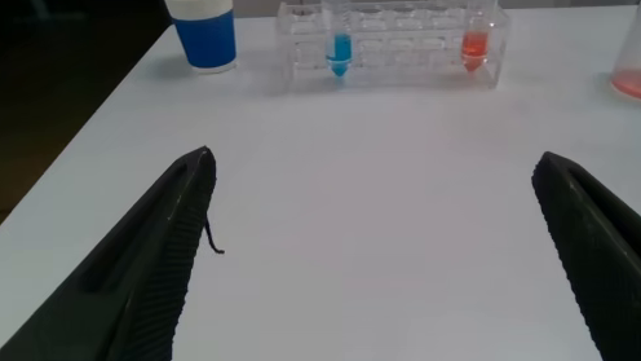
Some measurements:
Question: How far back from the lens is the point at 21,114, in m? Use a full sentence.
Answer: The distance from the camera to the point at 21,114 is 2.053 meters.

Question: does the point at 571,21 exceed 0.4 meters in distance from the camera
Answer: Yes

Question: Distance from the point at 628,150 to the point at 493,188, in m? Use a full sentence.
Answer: The vector from the point at 493,188 to the point at 628,150 has a length of 0.139 meters.

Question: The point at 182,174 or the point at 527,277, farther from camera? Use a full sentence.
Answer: Of the pair the point at 182,174 and the point at 527,277, the one farther out is the point at 527,277.

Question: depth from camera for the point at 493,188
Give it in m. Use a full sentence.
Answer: The camera is separated from the point at 493,188 by 0.329 meters.

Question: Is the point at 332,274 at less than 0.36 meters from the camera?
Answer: Yes

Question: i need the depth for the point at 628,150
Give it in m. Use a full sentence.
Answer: Relative to the camera, the point at 628,150 sits at a depth of 0.355 meters.

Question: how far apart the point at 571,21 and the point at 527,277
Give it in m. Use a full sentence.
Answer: The distance of the point at 571,21 from the point at 527,277 is about 0.485 meters.

